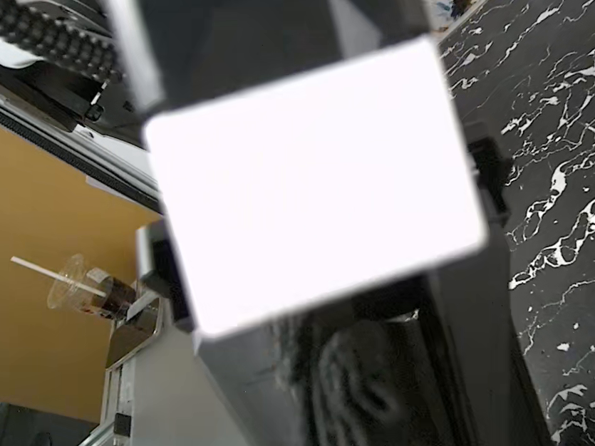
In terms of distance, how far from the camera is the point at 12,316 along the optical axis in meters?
1.139

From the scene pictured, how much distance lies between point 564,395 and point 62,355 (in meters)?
1.151

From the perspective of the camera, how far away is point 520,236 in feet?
1.516

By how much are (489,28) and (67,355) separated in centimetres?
113.5

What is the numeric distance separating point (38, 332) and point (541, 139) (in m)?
1.114

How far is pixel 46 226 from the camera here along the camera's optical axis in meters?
0.999

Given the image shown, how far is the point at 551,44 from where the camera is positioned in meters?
0.535

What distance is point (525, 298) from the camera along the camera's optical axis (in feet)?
1.418

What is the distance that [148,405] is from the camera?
812 millimetres

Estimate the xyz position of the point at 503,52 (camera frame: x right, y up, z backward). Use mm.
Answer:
(274, 211, -586)

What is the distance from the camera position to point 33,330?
1171mm

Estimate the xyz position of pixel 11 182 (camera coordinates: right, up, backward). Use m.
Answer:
(-0.486, 0.072, -0.929)

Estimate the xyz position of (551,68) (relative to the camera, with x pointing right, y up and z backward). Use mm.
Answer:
(304, 172, -519)

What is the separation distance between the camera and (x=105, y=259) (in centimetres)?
108.7

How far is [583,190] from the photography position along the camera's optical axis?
43.2 centimetres
